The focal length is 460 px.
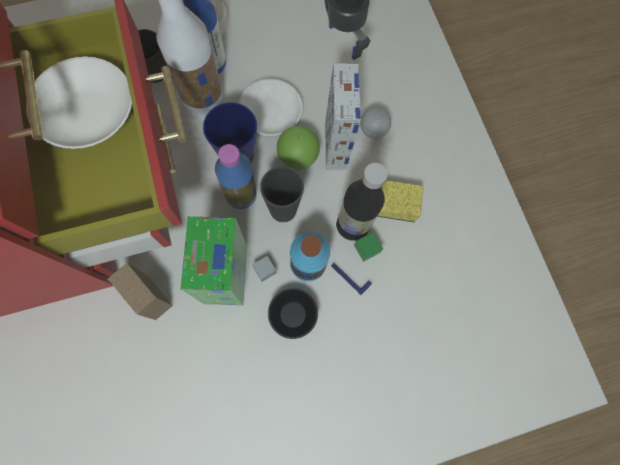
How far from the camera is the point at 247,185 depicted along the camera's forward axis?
0.732 metres

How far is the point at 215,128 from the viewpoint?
0.788 meters

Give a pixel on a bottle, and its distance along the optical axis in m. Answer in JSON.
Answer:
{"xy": [309, 256], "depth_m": 0.673}

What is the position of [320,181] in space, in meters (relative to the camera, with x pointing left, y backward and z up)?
(-0.019, -0.839, 0.093)

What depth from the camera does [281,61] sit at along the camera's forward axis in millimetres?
904

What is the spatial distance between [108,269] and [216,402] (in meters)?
0.271

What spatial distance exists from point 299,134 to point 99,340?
1.557 feet

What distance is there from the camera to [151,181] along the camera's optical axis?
1.900ft

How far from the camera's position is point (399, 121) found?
878mm

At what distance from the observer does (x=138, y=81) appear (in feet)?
1.975

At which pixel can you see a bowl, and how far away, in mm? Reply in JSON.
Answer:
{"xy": [272, 106], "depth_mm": 872}

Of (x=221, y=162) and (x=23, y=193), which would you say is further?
(x=221, y=162)

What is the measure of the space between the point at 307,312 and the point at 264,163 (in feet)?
0.927

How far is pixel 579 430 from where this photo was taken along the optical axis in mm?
1612

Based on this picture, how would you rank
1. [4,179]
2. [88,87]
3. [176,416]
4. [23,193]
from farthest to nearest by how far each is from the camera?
[176,416]
[88,87]
[23,193]
[4,179]

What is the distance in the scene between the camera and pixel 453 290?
79.4 cm

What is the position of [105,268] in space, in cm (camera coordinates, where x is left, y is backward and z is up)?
(31.9, -71.6, -5.6)

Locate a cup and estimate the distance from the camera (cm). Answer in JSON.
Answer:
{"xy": [232, 128], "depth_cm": 81.6}

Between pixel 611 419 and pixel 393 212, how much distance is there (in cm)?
142.5
